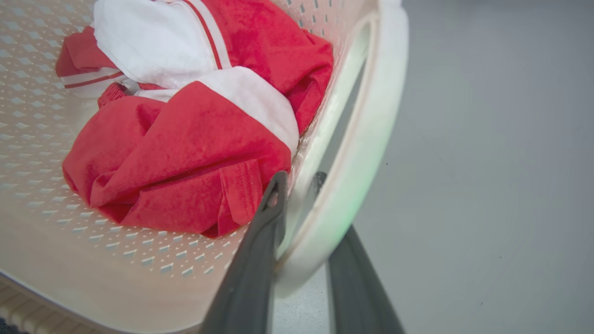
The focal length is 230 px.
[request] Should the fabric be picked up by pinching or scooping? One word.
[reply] Pinching
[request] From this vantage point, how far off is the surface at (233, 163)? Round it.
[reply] about 7 in
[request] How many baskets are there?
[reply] There is one basket.
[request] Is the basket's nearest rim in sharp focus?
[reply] No, the nearest part of the rim is blurry.
